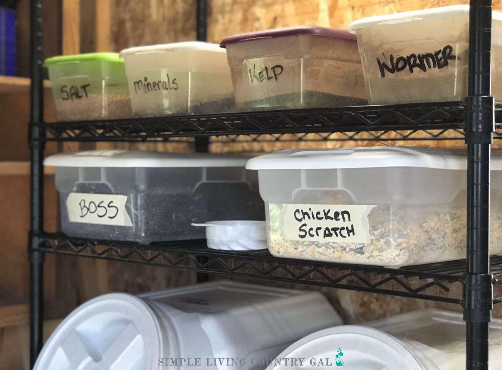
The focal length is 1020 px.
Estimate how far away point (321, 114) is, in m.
1.64
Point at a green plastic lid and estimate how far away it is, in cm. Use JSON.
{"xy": [84, 59], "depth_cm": 197.2}
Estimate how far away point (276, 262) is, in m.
1.69
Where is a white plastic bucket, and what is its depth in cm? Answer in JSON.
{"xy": [184, 328], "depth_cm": 181.8}
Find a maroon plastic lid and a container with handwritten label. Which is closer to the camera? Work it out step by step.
Maroon plastic lid: at (289, 32), depth: about 166.0 cm
Container with handwritten label: at (151, 194), depth: about 189.4 cm
Comparison: 166.0 < 189.4
Answer: maroon plastic lid
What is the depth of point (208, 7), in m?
2.32
